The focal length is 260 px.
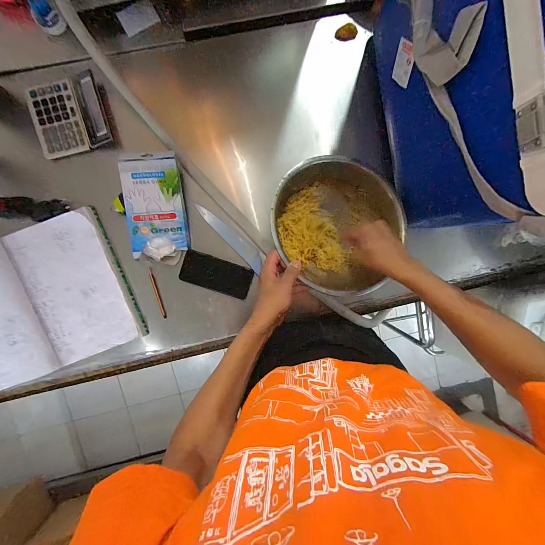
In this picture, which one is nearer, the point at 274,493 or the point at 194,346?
the point at 274,493

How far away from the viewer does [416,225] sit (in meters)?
0.674

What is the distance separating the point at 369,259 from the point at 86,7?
0.729 meters

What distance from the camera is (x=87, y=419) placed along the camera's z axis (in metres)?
1.343

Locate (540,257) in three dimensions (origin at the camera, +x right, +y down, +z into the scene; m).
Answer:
(0.666, -0.038, 0.657)

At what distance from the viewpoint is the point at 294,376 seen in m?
0.344

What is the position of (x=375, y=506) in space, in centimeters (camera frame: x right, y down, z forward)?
(7.3, 16.6, 18.8)

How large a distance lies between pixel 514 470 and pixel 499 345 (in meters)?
0.207

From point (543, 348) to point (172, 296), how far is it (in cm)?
64.1

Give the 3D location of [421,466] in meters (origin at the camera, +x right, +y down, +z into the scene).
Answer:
(0.120, 0.156, 0.213)

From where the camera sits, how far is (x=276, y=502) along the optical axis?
205mm

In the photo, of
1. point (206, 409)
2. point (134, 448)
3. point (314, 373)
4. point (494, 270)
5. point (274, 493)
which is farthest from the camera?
point (134, 448)

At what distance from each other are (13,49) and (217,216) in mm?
568

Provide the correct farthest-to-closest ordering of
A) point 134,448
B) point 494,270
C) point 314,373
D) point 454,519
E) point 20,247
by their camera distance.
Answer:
point 134,448 → point 494,270 → point 20,247 → point 314,373 → point 454,519

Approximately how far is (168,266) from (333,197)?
41.2 cm

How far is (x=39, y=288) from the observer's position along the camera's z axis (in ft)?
1.869

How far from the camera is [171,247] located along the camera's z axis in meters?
0.588

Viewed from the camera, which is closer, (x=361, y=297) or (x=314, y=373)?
(x=314, y=373)

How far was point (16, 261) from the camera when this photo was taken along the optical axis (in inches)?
21.99

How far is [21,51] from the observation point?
581 mm

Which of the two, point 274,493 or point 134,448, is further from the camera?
point 134,448

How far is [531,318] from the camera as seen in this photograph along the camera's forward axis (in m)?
0.600

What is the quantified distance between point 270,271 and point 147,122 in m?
0.446
